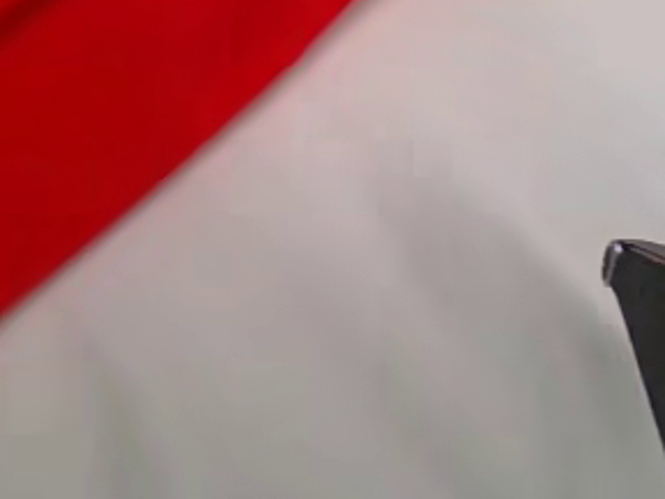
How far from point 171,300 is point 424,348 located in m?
0.045

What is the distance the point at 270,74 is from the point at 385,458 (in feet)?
0.227

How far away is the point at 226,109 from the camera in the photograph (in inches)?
6.37

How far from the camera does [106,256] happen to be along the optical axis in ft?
0.533

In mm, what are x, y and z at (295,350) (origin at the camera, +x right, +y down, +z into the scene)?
(-6, 16, 147)

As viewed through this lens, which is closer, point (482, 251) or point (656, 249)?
point (656, 249)

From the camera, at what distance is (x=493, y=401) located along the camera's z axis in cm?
13.2

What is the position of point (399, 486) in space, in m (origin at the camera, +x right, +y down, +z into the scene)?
(0.009, 0.033, 0.133)

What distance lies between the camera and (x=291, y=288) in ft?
0.494

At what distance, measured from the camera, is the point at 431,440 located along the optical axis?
0.439 feet

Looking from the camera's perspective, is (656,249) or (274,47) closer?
(656,249)

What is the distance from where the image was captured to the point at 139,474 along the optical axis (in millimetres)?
149

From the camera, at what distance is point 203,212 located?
15.9 cm

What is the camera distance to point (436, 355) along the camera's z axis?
0.139 m

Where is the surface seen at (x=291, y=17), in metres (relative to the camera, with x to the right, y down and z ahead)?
(-0.008, -0.042, 0.162)

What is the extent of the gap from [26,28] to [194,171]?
0.049 meters

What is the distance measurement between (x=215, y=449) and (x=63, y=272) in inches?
1.78

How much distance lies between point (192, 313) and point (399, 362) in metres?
0.037

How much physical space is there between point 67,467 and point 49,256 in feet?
0.126

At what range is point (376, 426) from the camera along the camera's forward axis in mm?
138
